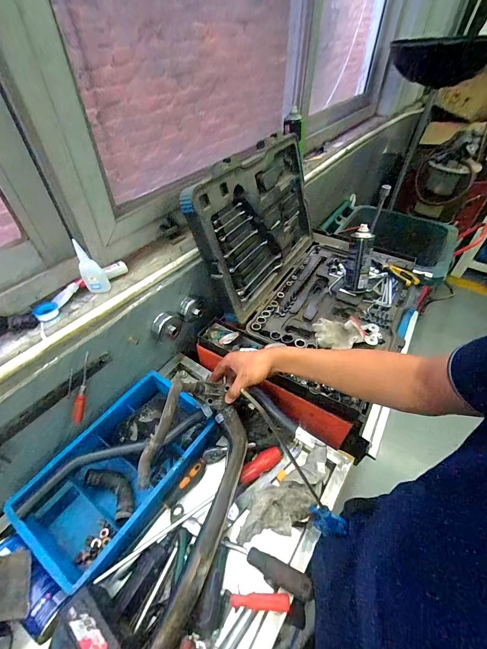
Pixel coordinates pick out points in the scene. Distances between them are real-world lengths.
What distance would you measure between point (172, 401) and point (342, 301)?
2.046ft

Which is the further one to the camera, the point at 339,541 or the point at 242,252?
the point at 242,252

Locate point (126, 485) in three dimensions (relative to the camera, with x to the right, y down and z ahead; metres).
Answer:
(-0.239, 0.328, 0.599)

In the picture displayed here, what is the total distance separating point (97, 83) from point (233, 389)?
180.4cm

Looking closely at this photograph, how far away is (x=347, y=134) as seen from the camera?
1.598 metres

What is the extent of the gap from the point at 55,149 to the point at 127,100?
1.497 m

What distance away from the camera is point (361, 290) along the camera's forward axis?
87.4cm

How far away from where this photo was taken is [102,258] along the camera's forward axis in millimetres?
623

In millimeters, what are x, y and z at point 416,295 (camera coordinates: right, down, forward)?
(524, -87, 889)

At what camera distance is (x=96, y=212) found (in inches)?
22.28

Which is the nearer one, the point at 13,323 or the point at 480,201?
the point at 13,323

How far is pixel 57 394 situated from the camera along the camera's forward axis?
0.531 meters

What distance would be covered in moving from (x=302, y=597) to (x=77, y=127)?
0.822 metres

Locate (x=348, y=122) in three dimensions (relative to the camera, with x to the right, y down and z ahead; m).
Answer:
(0.548, -1.057, 1.531)

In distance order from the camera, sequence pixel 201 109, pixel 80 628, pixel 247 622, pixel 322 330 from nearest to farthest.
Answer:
pixel 80 628 < pixel 247 622 < pixel 322 330 < pixel 201 109

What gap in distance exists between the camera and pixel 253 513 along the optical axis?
551 mm

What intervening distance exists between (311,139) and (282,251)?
0.922 m

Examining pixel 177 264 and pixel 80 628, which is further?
pixel 177 264

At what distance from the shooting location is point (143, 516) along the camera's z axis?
536 millimetres

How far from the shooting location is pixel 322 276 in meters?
0.960

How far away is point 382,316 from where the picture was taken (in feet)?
2.717

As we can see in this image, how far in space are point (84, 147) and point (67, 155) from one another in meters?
0.030

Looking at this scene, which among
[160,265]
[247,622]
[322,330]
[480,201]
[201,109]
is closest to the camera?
[247,622]
